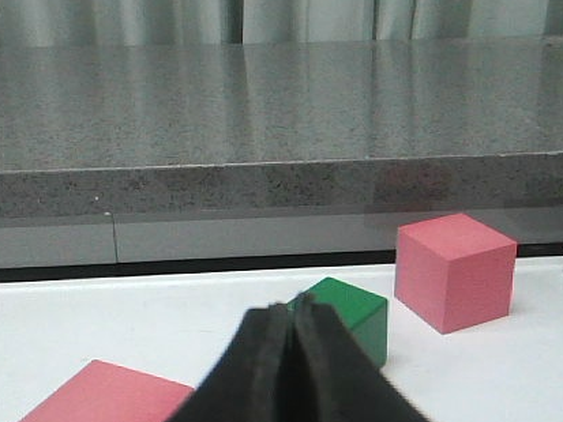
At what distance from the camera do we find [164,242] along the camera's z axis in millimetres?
561

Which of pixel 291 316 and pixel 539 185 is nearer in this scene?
pixel 291 316

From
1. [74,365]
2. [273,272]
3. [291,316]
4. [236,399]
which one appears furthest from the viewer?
[273,272]

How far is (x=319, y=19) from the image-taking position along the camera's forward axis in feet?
3.688

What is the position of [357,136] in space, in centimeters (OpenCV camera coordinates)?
(6.7, -6.5, 58.6)

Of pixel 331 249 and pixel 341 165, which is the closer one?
pixel 341 165

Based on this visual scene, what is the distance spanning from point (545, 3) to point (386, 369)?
3.001ft

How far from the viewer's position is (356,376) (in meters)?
0.092

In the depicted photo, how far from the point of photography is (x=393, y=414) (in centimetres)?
8.2

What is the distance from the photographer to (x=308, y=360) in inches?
3.91

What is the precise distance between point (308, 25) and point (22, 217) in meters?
0.730

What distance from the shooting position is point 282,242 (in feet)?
1.856

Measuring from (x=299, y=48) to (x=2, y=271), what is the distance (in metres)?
0.634

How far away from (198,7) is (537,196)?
74.6cm

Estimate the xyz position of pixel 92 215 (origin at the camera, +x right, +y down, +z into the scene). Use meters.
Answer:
(-0.151, 0.004, 0.537)

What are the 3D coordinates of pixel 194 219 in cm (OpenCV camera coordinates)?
(-7.2, 0.7, 55.1)

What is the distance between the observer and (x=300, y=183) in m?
0.531

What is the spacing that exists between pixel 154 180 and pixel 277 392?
1.458 ft

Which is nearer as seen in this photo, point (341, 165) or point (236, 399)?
point (236, 399)

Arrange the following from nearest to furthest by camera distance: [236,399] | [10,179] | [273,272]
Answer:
[236,399]
[10,179]
[273,272]

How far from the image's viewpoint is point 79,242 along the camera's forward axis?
1.821 ft

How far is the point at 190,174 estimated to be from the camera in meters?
0.524

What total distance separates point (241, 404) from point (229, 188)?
1.476 ft
